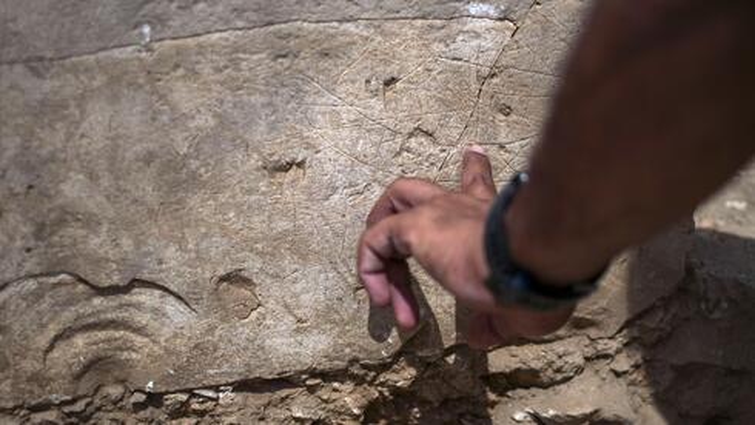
Operator: Which object has the greater depth, the surface at (17,162) or the wristwatch?
Robot: The surface at (17,162)
Operator: What depth does the camera see the surface at (258,339) at? Round it. Say it as you would aloud.
Robot: Thirty-nine inches
Operator: How far off is the surface at (258,339) from the wristwatch @ (520,276)? Round it. Say it as you would aloud.
Robot: Twelve inches
Operator: What distance is there between the surface at (17,162) and the surface at (242,39)? Round it. Say it as you would aloud.
Robot: Eight inches
Operator: Depth to the surface at (459,354), please. Round it. Say it as you would aloud.
Robot: Forty inches
Operator: Could you estimate how far the surface at (242,39) is from the camera? Round it. Say it as you would aloud.
Robot: Forty inches
